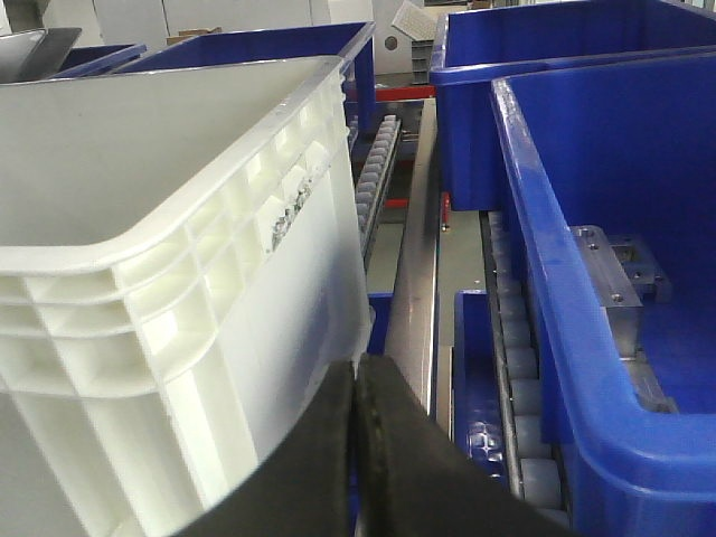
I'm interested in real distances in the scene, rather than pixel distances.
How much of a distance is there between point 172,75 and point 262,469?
15.29 inches

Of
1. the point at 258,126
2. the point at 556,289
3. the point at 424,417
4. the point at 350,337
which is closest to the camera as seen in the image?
the point at 424,417

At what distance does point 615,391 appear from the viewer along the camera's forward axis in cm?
17.2

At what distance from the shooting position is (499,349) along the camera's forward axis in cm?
45.3

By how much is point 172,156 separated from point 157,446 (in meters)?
0.272

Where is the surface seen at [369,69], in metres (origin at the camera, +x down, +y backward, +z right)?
(-0.324, -0.983, 0.021)

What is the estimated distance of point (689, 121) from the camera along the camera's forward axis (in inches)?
21.26

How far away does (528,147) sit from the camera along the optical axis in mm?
375

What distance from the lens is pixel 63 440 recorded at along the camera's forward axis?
22.3 cm

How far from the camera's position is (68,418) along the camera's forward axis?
8.55 inches

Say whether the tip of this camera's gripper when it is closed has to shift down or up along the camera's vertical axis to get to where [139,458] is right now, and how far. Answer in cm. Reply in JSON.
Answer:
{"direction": "down", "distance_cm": 5.2}

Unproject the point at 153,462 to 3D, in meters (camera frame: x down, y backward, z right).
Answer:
(0.085, -0.223, -0.082)

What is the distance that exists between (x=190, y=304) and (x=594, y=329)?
0.149 metres

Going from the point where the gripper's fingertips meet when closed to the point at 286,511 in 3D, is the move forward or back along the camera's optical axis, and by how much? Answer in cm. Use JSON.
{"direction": "back", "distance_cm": 5.3}

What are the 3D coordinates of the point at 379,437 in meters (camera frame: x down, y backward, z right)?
(0.030, -0.088, 0.003)

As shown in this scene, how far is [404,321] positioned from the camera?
1.488 feet

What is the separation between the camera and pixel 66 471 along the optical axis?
229mm

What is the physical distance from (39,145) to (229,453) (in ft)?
1.084

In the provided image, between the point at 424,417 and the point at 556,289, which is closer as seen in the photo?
the point at 424,417

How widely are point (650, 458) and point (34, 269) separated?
184mm

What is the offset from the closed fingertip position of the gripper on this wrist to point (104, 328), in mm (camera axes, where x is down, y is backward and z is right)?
(-4, -66, -85)

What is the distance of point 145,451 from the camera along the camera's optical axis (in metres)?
0.220

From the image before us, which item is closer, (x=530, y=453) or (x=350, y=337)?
(x=530, y=453)

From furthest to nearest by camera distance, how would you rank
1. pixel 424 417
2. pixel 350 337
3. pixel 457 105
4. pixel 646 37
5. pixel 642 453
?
pixel 646 37 → pixel 457 105 → pixel 350 337 → pixel 642 453 → pixel 424 417

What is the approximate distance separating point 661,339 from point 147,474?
1.251 ft

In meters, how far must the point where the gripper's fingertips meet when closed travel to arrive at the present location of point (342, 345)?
0.304

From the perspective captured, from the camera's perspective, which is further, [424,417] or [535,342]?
[535,342]
